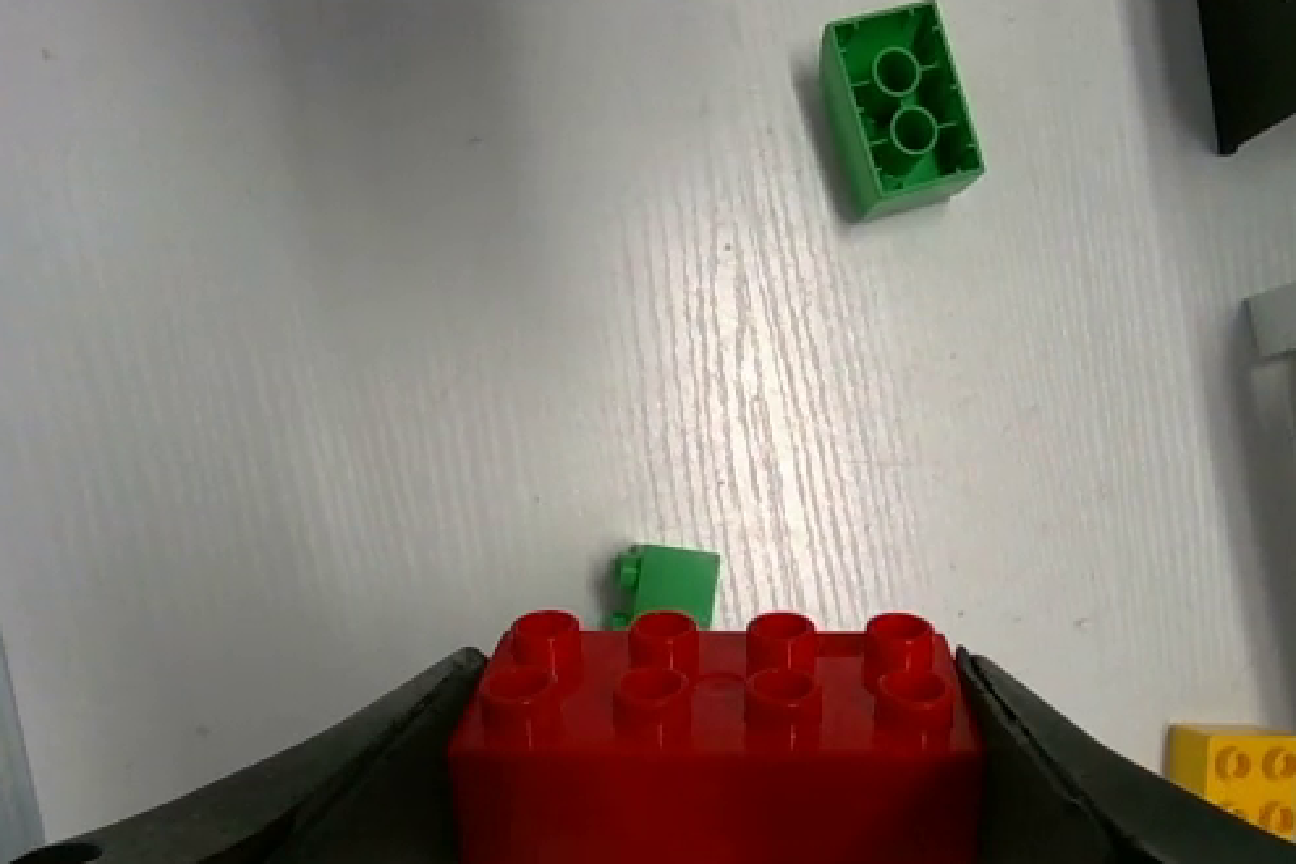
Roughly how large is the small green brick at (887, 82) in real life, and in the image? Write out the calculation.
True span ~ 5.1 cm
Endpoints: (868, 17), (924, 202)
Span in pixels = sqrt((924 - 868)**2 + (202 - 17)**2) = 193 px
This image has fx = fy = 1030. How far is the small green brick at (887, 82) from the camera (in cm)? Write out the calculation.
Distance from the camera = focal length * true span / span in pixels = 1030 * 5.1 / 193 = 27.2 cm
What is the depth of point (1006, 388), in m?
0.303
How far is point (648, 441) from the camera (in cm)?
28.2
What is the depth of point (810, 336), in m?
0.290
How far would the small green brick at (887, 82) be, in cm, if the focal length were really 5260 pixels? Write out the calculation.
Distance from the camera = focal length * true span / span in pixels = 5260 * 5.1 / 193 = 139.0 cm
